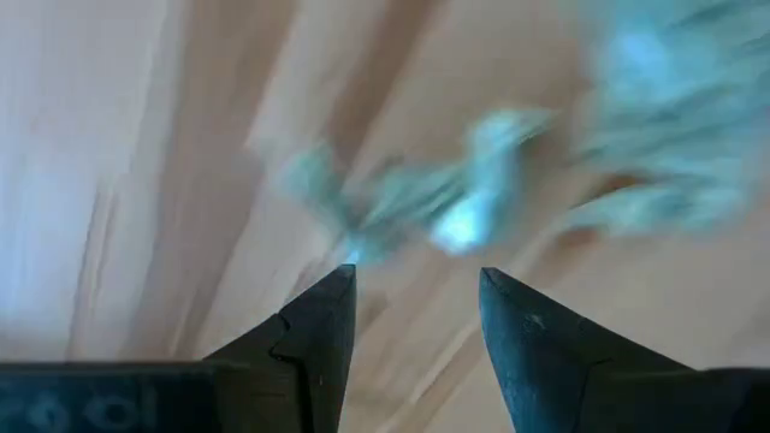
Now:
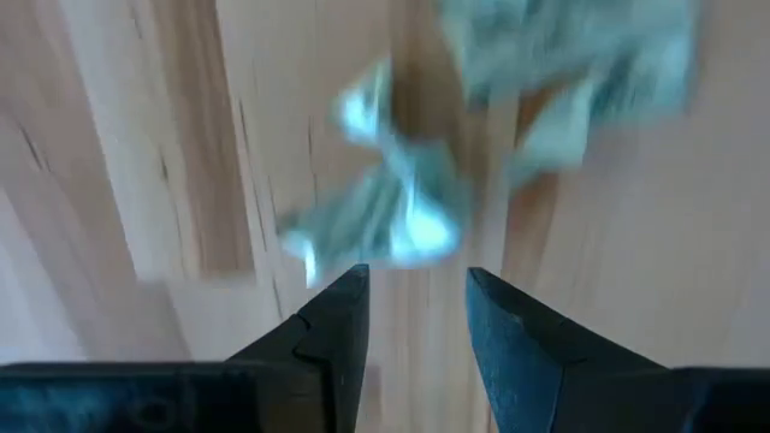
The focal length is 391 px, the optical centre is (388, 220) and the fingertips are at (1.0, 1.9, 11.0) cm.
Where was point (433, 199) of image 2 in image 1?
[492, 212]
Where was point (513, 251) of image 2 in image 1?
[532, 273]
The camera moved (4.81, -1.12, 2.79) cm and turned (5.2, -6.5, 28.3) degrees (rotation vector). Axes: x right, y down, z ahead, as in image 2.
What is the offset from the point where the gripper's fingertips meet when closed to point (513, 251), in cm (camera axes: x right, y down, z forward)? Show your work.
Match in image 1: (532, 273)
Lens distortion: small
Without the rotation = (532, 273) rotated by (-5.2, 6.5, -28.3) degrees = (602, 221)
Parallax in x = 602 - 513 = 89 px
Pixels from centre = 602 - 388 = 214 px
Depth = (focal length * move right - pixels from centre * move ahead) / parallax = (391 * 4.81 - 214 * 2.79) / 89 = (1880.71 - 597.06) / 89 = 1283.65 / 89 = 14.4 cm
Right of the camera = (x - centre x) * depth / focal length = (513 - 388) * 14.4 / 391 = 4.6 cm
Down from the camera = (y - centre y) * depth / focal length = (251 - 220) * 14.4 / 391 = 1.1 cm
From the fingertips = (right, down, depth) - fingertips = (4.6, 1.1, 14.4) - (1.0, 1.9, 11.0) = (3.6, -0.8, 3.4) cm
Between the fingers? no
